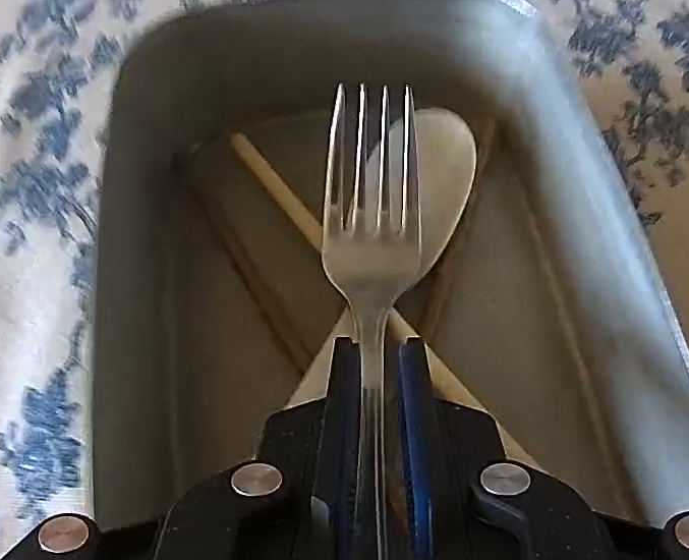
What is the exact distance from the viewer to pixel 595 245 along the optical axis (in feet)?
0.50

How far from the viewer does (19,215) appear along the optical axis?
201 mm

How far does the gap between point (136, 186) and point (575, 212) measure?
0.12 meters

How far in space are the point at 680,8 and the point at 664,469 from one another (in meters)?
0.23

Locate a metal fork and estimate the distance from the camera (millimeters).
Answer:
[372,223], 158 millimeters

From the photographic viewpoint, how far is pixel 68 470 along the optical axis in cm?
16.1

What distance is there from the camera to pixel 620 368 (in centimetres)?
14.8

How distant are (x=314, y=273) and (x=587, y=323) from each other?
81mm

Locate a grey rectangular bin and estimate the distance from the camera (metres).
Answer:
[138, 243], 0.159 metres

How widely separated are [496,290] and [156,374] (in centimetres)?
10.0

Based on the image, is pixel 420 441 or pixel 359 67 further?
pixel 359 67

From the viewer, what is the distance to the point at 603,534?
0.07 metres

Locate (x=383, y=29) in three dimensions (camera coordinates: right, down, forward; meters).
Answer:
(0.012, -0.077, 0.182)

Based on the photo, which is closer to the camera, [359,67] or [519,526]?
[519,526]

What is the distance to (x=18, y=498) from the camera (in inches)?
6.15

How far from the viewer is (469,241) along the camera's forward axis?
19.1 cm

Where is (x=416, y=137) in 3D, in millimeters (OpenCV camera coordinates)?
(20, -39, 170)

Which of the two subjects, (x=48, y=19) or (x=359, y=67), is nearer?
(x=359, y=67)

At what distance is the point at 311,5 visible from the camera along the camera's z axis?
6.84 inches

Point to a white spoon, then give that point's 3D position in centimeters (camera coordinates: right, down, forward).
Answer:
(444, 152), at (2.9, -3.7, 17.7)
